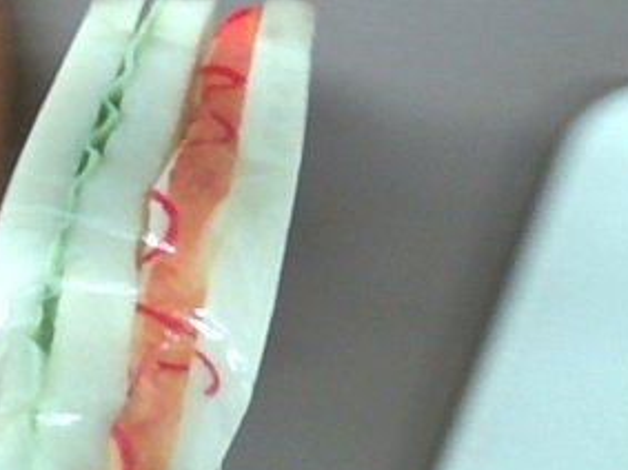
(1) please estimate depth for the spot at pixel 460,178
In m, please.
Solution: 0.335 meters
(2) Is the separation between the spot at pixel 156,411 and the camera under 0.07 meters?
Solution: no
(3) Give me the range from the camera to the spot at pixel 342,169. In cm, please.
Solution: 33.0 centimeters
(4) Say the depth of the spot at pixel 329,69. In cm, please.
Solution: 31.8 centimeters
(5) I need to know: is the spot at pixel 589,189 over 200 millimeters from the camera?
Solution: yes
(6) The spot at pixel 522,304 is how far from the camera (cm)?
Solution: 35.0 centimeters
